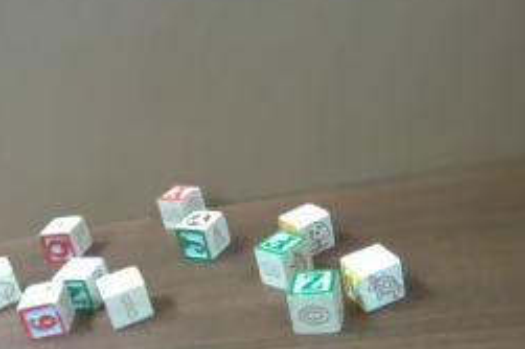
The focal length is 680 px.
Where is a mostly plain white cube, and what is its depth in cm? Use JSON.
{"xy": [124, 293], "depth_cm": 47.7}
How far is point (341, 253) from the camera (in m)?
0.519
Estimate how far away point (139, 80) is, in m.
0.598
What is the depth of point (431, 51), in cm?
57.5
